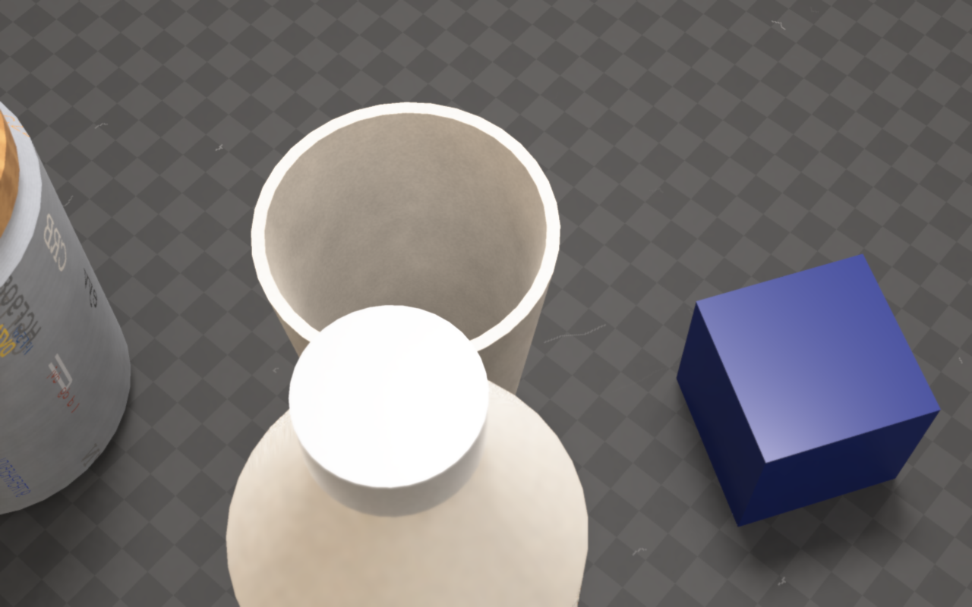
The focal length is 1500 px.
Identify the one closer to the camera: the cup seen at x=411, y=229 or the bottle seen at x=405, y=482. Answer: Of the cup seen at x=411, y=229 and the bottle seen at x=405, y=482, the shallower in depth is the bottle.
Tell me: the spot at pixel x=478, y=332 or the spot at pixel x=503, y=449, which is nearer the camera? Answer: Checking the spot at pixel x=478, y=332 against the spot at pixel x=503, y=449, the one with less depth is the spot at pixel x=503, y=449.
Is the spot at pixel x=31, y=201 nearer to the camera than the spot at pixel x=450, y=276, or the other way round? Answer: In the comparison between the spot at pixel x=450, y=276 and the spot at pixel x=31, y=201, the closer to the camera is the spot at pixel x=31, y=201.
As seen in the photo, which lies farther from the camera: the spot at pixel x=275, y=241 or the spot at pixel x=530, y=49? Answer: Of the spot at pixel x=275, y=241 and the spot at pixel x=530, y=49, the one farther from the camera is the spot at pixel x=530, y=49.
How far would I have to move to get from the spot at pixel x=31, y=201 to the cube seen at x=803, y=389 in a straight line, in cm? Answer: Straight-line distance, the spot at pixel x=31, y=201 to the cube seen at x=803, y=389: 19.8 cm.
